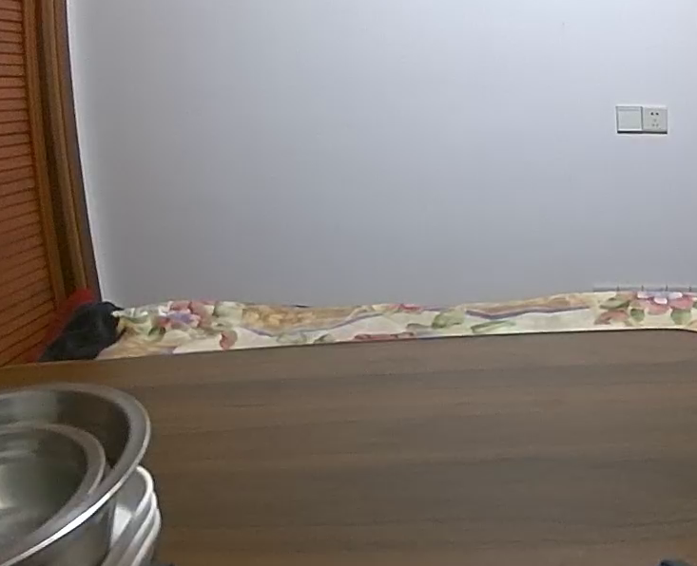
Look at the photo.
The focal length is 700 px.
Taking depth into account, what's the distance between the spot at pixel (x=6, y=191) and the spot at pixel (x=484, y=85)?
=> 142 cm or so.
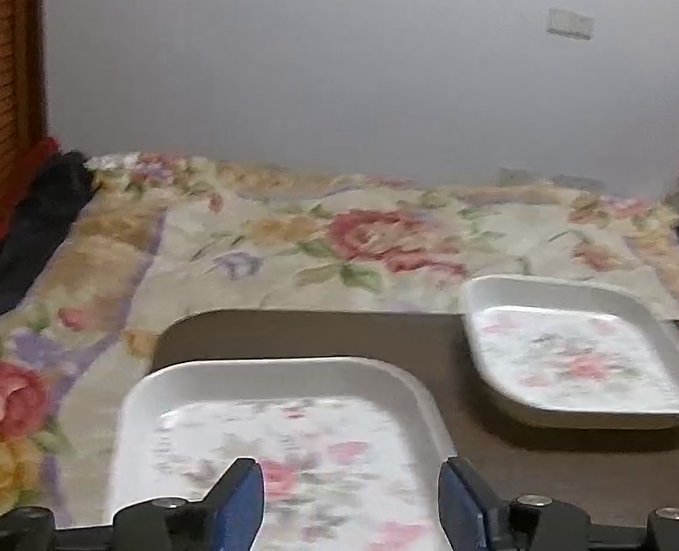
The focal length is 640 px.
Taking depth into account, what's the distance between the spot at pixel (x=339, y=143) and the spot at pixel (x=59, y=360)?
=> 156 cm or so.
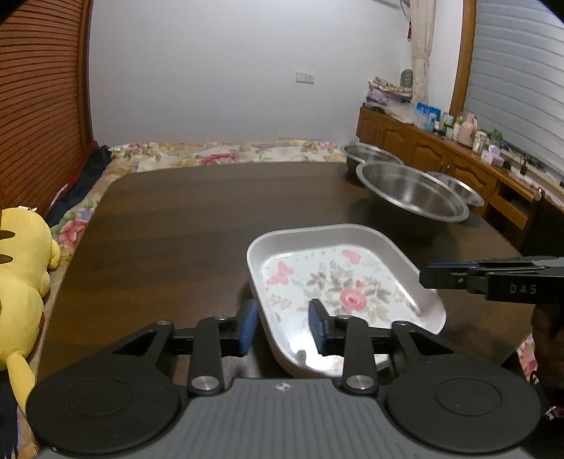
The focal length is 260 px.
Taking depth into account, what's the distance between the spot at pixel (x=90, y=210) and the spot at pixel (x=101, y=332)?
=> 72 cm or so.
